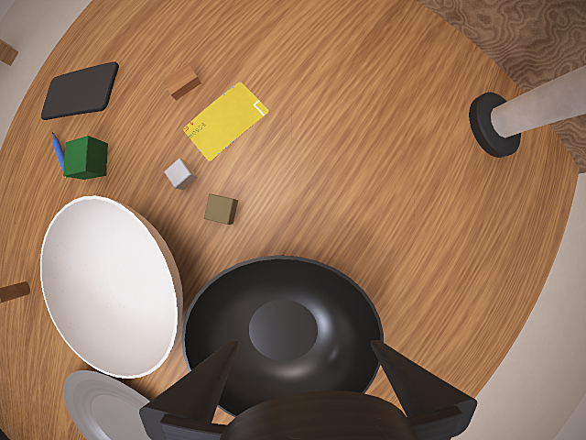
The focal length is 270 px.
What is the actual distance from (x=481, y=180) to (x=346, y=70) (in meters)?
0.22

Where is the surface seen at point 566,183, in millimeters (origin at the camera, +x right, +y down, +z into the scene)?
(475, -63, 283)

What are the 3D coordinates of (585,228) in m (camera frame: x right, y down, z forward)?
(2.494, 0.074, 1.264)

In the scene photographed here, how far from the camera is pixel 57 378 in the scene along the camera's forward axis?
273 mm

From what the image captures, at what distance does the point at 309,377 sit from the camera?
0.27m

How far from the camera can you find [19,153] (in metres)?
0.27

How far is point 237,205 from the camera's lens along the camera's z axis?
0.28m

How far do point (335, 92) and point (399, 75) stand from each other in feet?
0.29

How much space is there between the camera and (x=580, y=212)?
1261 mm

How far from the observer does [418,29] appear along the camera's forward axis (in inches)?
10.86

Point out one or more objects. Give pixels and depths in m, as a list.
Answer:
- plate (103, 407): 0.271 m
- block (181, 81): 0.255 m
- card (224, 120): 0.273 m
- cube (221, 209): 0.249 m
- bowl (284, 330): 0.273 m

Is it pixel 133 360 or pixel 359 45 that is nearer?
pixel 133 360

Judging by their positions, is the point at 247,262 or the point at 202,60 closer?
the point at 247,262

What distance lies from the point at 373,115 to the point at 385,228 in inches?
5.07

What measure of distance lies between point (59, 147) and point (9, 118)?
7.724 feet

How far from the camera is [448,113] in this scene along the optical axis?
0.911ft

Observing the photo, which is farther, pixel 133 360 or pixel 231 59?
pixel 231 59

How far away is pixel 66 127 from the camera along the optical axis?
26.9 centimetres
